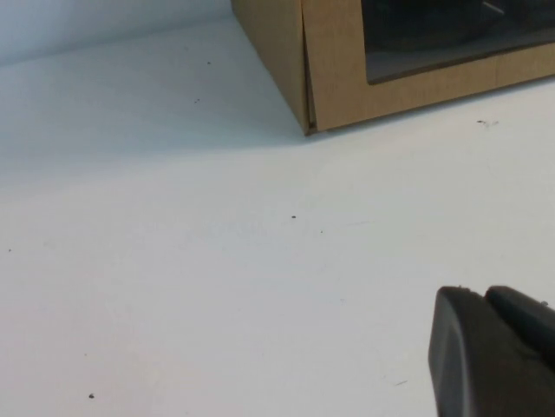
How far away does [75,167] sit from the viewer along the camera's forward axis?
1.586 ft

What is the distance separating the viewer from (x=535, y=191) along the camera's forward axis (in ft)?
1.236

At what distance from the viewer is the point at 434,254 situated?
0.342 m

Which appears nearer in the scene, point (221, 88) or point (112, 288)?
point (112, 288)

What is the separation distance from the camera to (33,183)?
18.60 inches

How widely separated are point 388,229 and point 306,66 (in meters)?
0.159

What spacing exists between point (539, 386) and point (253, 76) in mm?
538

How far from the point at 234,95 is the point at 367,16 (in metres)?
0.178

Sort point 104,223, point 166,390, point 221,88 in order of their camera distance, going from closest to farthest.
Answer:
point 166,390 → point 104,223 → point 221,88

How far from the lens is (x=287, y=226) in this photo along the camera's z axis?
0.382m

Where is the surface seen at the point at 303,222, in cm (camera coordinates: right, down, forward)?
(1.8, 0.7, 38.2)

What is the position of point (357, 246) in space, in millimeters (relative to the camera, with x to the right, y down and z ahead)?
(53, 22, 357)

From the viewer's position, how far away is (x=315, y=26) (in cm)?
41.1

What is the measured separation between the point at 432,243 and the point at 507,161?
112 mm

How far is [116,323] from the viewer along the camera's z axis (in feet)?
1.086

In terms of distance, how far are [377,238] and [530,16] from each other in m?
0.255

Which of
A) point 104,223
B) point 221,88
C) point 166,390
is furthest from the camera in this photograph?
point 221,88

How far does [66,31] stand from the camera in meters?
0.698

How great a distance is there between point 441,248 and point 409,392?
0.109m

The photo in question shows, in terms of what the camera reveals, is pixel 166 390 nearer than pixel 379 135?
Yes

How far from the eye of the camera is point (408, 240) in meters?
0.355

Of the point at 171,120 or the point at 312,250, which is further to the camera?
the point at 171,120

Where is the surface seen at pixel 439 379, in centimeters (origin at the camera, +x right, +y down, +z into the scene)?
(3.3, 3.4, 11.0)
